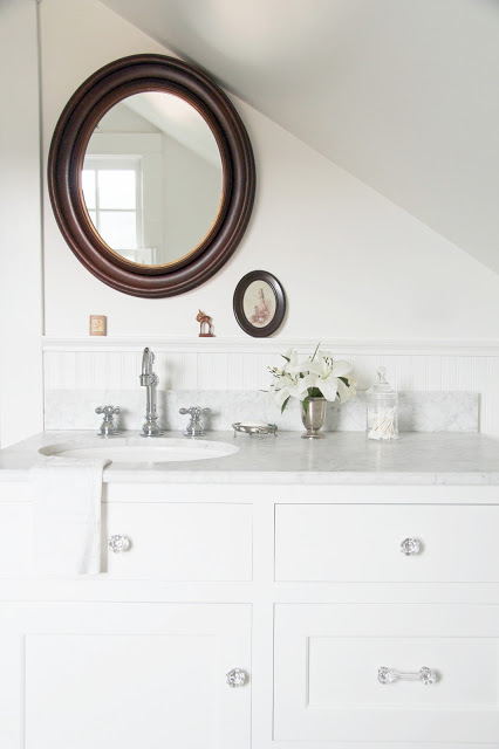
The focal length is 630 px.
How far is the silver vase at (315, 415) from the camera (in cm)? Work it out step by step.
Opposite edges: (314, 397), (312, 439)
Actual size ≈ 12.0 cm
Size in the image = √((314 - 312)² + (439 - 397)²) = 42 px
Depth = focal length × actual size / size in the image = 630 × 12.0 / 42 = 180.0 cm
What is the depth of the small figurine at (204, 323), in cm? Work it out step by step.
Opposite edges: (199, 309), (203, 337)
Actual size ≈ 8.6 cm
Size in the image = √((203 - 199)² + (337 - 309)²) = 28 px
Depth = focal length × actual size / size in the image = 630 × 8.6 / 28 = 193.5 cm
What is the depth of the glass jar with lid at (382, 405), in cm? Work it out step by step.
Opposite edges: (382, 369), (382, 440)
Actual size ≈ 20.1 cm
Size in the image = 440 - 369 = 71 px
Depth = focal length × actual size / size in the image = 630 × 20.1 / 71 = 178.4 cm
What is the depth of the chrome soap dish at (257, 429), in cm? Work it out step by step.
Opposite edges: (233, 429), (277, 430)
Actual size ≈ 12.6 cm
Size in the image = √((277 - 233)² + (430 - 429)²) = 44 px
Depth = focal length × actual size / size in the image = 630 × 12.6 / 44 = 180.4 cm
